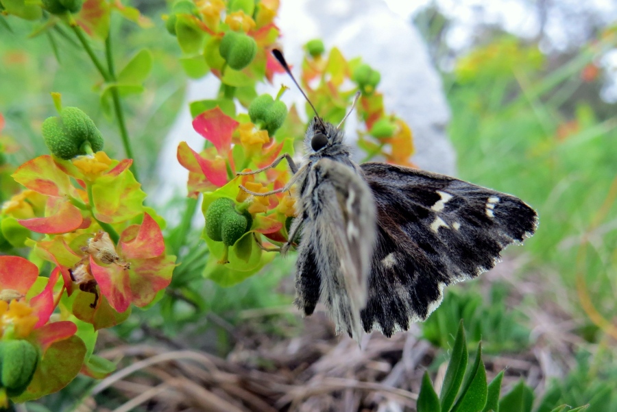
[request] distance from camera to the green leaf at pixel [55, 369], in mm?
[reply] Approx. 27 millimetres.
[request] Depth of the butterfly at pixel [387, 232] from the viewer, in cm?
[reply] Approx. 4.0 centimetres.
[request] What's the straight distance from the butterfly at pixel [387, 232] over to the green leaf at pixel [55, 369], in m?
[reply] Approx. 0.024 metres.
